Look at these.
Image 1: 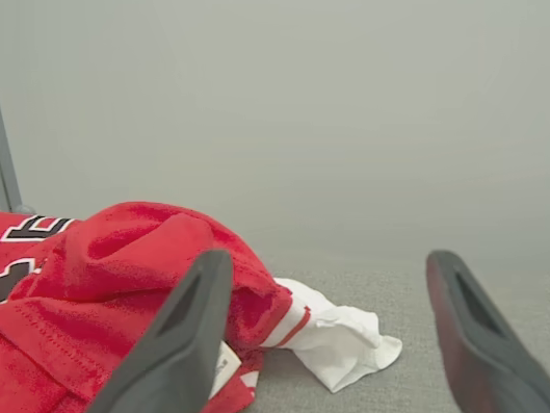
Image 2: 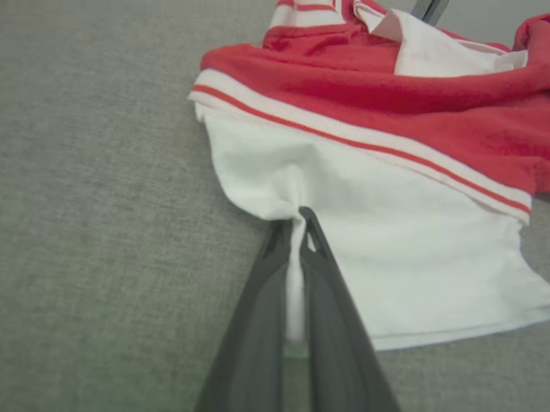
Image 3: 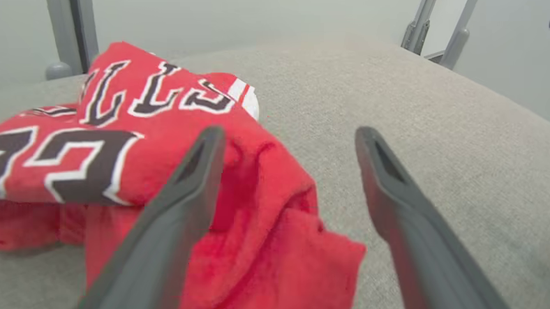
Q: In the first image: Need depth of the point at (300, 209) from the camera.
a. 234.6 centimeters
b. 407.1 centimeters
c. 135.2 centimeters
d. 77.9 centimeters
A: d.
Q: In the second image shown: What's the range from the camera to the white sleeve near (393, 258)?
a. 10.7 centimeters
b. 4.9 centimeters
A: a.
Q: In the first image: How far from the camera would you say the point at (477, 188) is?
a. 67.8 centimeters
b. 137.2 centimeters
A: a.
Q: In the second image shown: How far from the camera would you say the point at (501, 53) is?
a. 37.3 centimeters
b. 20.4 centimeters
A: b.
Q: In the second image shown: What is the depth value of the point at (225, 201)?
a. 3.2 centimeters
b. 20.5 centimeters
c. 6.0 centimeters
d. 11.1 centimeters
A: d.
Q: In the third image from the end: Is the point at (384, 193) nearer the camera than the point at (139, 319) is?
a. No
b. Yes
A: a.
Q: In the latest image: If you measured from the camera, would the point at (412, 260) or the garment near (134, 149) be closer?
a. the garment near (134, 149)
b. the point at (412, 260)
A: b.
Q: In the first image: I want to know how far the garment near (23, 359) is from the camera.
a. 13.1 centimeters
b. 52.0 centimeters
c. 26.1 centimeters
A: c.
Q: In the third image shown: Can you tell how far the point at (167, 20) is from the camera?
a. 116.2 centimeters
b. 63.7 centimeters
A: b.
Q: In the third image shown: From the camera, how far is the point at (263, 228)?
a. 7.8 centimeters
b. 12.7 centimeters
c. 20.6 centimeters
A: b.
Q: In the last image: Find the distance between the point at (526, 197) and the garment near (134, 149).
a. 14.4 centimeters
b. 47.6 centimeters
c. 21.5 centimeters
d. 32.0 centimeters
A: d.
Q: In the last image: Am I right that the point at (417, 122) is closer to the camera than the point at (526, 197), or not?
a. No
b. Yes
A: a.
